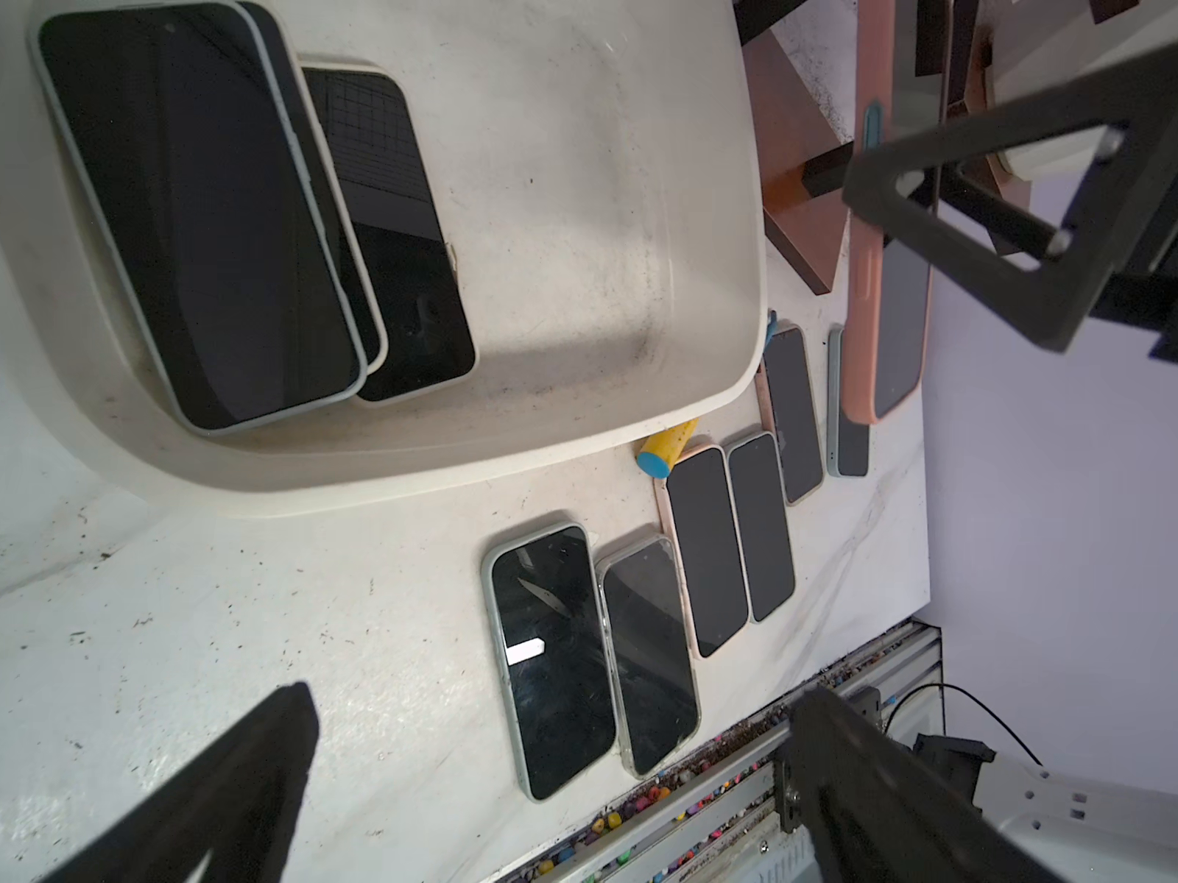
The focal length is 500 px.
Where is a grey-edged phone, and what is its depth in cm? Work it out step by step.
Position in the image: (755, 470)
Edge pixels: (750, 437), (774, 610)
Size in the image = √((774 - 750)² + (610 - 437)²) = 175 px
Real size ≈ 15.0 cm
Distance from the camera = focal length · real size / size in the image = 500 · 15.0 / 175 = 42.9 cm
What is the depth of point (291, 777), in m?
0.087
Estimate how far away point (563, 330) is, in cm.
32.8
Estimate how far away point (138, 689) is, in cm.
20.3
